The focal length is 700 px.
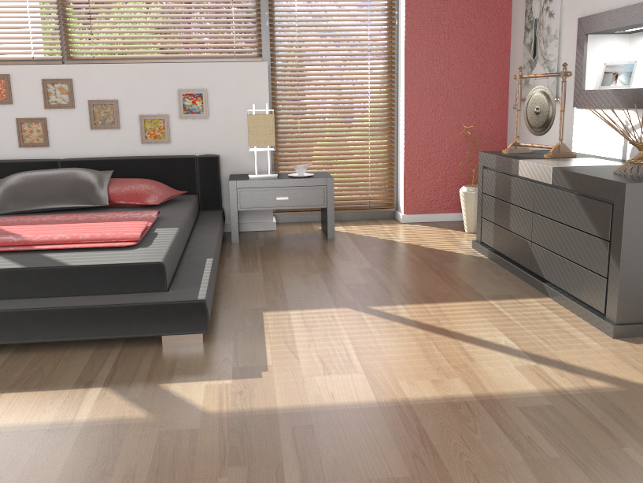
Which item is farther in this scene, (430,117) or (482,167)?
(430,117)

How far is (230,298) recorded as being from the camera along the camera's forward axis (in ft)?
11.1

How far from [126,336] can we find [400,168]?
125 inches

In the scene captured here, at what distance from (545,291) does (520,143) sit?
112 cm

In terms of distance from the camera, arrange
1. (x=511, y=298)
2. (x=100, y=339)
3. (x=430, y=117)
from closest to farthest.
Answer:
(x=100, y=339) < (x=511, y=298) < (x=430, y=117)

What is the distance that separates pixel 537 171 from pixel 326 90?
231 centimetres

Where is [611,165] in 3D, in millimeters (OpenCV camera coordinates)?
(1359, -354, 3278)

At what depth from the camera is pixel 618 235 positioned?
270cm

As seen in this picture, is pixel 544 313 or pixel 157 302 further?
pixel 544 313

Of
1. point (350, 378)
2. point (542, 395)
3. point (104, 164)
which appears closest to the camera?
point (542, 395)

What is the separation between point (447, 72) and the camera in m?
5.17

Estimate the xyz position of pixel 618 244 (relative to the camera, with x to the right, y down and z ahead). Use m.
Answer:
(1.15, 0.01, 2.69)

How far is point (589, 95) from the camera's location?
3985 mm

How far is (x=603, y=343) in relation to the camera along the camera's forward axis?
2.68m

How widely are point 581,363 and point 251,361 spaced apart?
1186 mm

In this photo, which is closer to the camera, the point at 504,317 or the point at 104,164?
the point at 504,317

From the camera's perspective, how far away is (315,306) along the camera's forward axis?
3.22 meters

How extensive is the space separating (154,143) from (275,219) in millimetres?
1098

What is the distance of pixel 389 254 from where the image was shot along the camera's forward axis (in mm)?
4264

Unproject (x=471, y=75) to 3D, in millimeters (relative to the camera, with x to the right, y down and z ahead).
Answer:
(1109, -1231, 5195)

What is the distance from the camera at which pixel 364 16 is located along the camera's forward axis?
5263mm

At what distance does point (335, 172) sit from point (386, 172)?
1.32ft

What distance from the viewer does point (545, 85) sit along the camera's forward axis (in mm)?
4563
